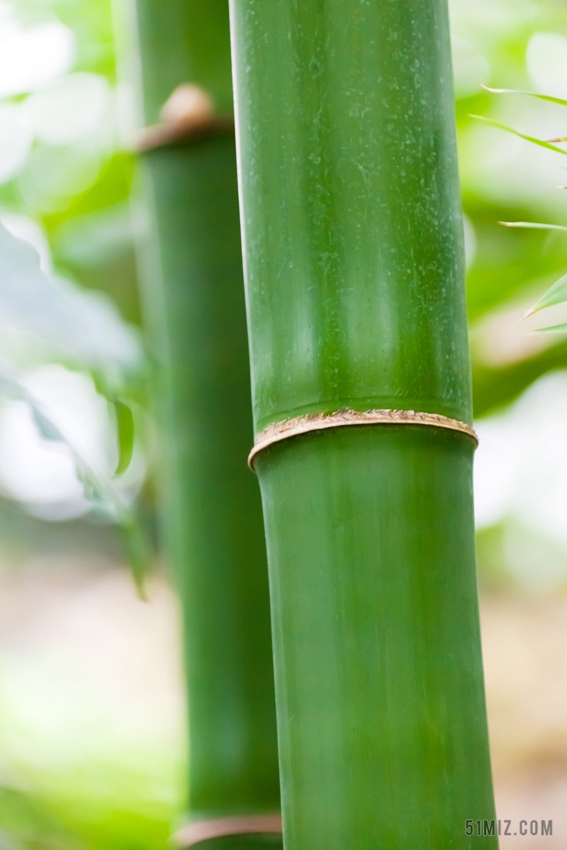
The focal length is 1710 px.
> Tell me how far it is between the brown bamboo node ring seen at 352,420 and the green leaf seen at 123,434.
24.6cm
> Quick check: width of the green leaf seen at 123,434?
0.9cm
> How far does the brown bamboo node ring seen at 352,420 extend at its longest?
9.3cm
